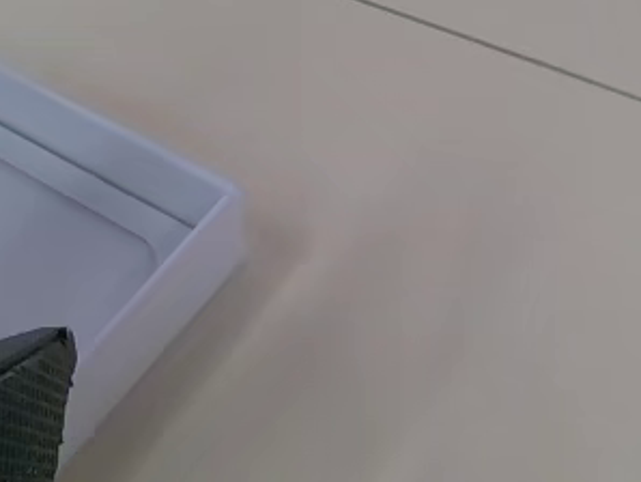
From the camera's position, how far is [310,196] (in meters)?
0.231

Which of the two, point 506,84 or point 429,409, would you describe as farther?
point 506,84

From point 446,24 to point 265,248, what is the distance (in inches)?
4.25

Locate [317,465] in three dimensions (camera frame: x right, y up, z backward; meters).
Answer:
(-0.001, -0.048, -0.179)

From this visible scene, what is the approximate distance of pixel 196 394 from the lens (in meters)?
0.191

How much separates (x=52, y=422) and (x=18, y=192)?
0.153 m

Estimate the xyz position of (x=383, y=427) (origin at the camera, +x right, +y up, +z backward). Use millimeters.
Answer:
(14, -41, -185)

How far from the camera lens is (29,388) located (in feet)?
0.277

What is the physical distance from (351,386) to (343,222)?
50mm

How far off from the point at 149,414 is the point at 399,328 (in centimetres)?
6.2

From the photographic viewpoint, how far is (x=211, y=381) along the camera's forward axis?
0.193 metres

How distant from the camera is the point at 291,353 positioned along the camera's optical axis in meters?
0.199

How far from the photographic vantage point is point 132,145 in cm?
21.4

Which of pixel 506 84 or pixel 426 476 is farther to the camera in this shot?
pixel 506 84

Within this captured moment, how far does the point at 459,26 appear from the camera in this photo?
0.279 metres

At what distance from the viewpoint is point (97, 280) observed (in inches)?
8.26

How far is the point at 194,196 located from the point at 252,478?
7.1 cm

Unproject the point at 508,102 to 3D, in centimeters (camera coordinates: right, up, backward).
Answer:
(5.5, 4.1, -25.6)

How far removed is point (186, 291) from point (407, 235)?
6.1cm

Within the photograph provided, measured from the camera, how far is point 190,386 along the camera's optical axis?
0.632 feet
